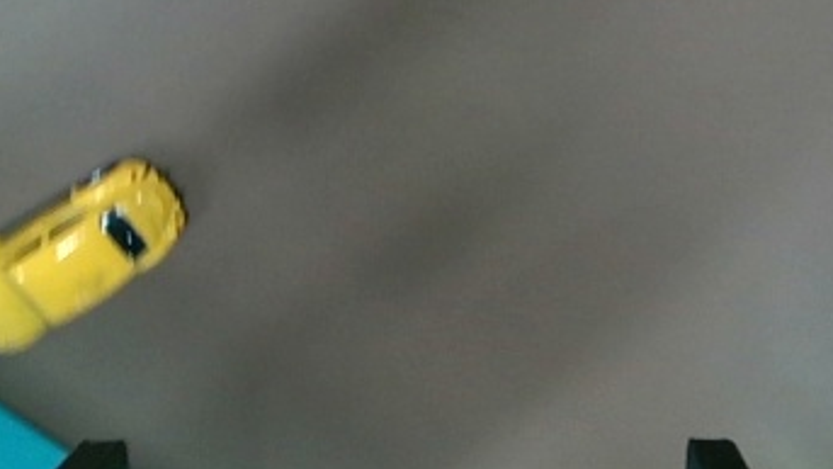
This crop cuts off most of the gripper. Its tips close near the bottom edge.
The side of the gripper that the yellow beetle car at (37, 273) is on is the left.
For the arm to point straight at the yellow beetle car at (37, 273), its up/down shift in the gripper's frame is 1.2 inches down.
